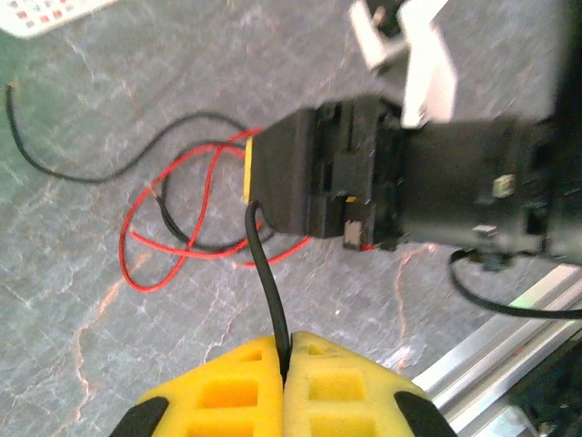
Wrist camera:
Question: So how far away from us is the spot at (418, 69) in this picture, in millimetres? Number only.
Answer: 151

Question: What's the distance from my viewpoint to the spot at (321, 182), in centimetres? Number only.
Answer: 16.1

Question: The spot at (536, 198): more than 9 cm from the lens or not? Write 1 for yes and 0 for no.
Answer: 1

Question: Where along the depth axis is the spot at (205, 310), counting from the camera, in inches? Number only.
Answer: 10.5

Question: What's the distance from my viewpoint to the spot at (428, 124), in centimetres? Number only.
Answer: 15.5

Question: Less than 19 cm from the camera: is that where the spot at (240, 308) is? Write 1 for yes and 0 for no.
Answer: 0

